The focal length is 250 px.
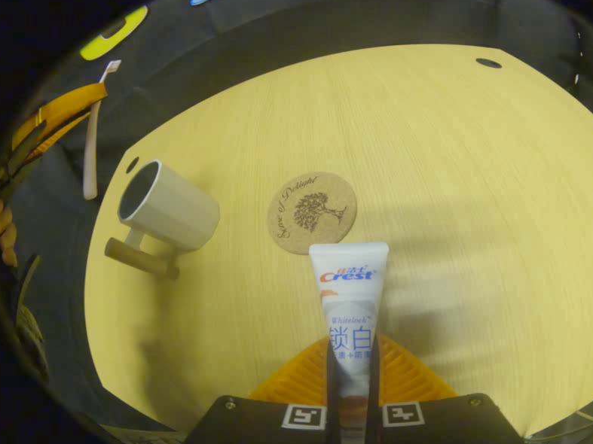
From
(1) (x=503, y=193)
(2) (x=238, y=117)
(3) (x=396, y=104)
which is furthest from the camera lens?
(2) (x=238, y=117)

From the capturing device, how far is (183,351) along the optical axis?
0.238m

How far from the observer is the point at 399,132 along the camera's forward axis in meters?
0.250

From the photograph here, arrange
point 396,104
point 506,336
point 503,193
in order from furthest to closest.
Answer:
point 396,104 → point 503,193 → point 506,336

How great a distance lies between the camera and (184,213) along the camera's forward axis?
24.9 centimetres

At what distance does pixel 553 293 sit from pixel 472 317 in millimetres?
88

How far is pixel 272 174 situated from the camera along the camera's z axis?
0.293 metres

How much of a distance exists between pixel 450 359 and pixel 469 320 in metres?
0.040

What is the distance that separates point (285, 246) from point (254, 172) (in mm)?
130

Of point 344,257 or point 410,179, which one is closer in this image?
point 344,257

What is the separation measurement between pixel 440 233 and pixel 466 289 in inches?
2.37

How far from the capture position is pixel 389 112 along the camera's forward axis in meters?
0.272

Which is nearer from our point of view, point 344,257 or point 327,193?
point 344,257

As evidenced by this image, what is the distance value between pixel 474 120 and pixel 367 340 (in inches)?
12.04

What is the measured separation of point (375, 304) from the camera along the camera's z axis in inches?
4.67

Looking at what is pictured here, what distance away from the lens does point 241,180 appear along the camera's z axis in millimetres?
311

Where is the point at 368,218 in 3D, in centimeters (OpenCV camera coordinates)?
(6.6, -0.4, 21.7)

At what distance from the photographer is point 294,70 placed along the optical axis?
1.465 feet

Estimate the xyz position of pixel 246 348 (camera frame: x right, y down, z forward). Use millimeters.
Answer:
(-57, 138, 208)

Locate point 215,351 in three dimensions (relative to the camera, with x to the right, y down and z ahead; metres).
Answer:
(-0.097, 0.154, 0.220)

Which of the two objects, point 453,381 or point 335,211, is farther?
point 335,211

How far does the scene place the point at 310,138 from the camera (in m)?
0.298

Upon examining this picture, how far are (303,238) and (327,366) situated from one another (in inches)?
5.73
